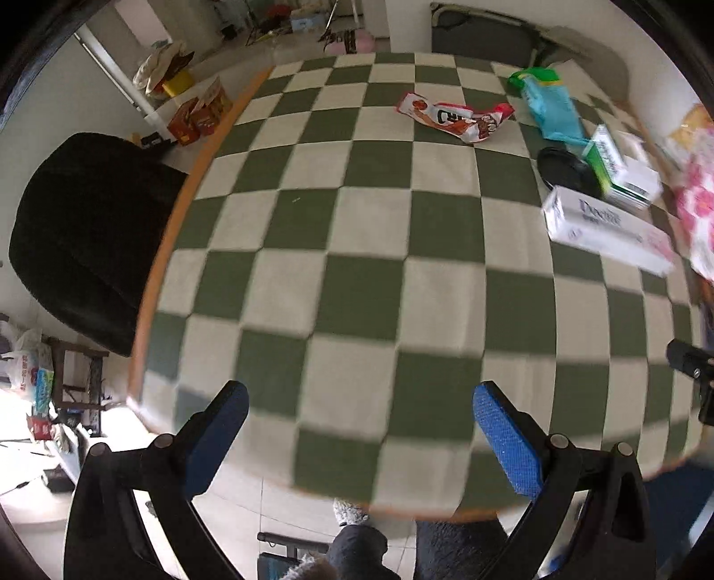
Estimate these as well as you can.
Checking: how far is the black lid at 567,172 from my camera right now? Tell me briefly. 0.235 m or so.
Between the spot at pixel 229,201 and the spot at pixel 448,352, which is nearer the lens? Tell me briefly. That's the spot at pixel 448,352.
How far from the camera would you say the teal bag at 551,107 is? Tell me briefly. Close to 0.238 m.
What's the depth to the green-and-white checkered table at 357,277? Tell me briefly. Maybe 0.241 m.
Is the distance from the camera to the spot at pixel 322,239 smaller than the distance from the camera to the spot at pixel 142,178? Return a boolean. true
